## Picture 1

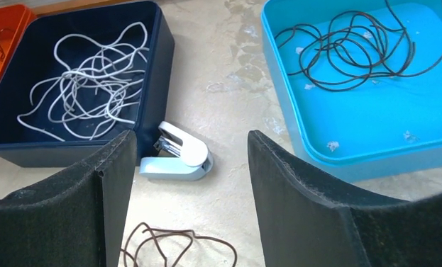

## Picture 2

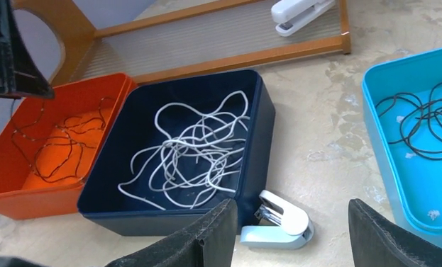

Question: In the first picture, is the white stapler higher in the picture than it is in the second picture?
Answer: yes

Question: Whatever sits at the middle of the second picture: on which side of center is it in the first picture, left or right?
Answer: left

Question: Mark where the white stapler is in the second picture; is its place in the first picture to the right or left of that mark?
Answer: left

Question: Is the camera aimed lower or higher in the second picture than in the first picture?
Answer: higher

